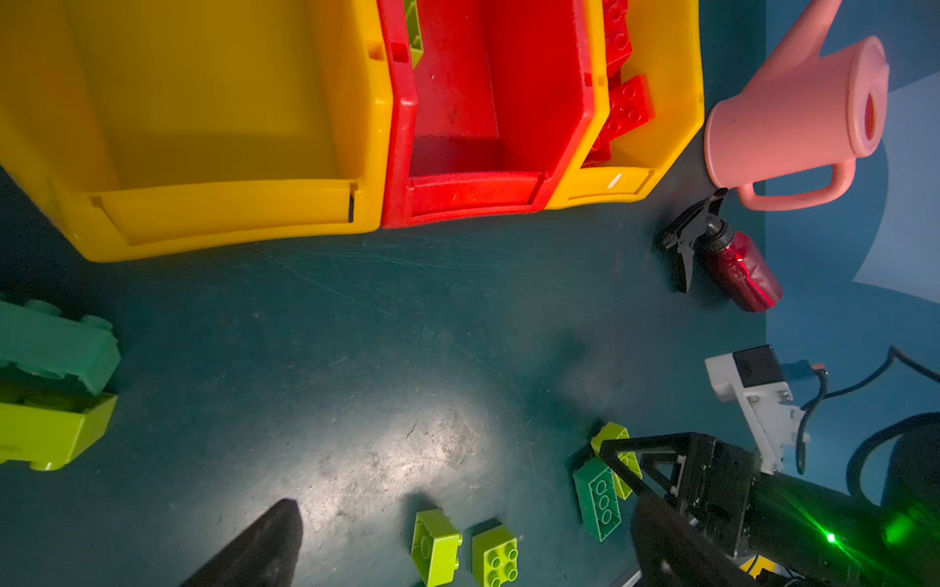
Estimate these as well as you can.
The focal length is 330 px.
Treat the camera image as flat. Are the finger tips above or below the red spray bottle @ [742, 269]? below
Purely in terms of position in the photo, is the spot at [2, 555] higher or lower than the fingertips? lower
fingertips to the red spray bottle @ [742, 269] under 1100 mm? yes
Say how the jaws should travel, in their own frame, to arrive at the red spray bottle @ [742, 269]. right by 326 mm, then down by 43 mm, then forward by 295 mm
